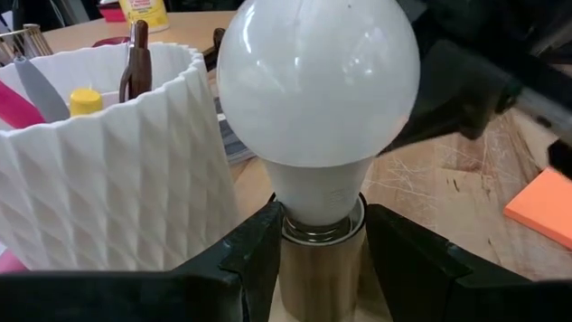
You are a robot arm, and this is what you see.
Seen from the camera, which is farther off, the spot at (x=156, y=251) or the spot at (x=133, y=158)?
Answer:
spot at (x=156, y=251)
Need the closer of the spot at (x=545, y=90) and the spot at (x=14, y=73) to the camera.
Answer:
spot at (x=545, y=90)
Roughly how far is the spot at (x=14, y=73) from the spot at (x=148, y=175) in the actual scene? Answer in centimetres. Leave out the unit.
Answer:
11.2
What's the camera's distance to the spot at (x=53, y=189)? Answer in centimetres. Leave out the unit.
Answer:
10.1
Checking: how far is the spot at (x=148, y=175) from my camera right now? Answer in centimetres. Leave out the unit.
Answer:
11.6
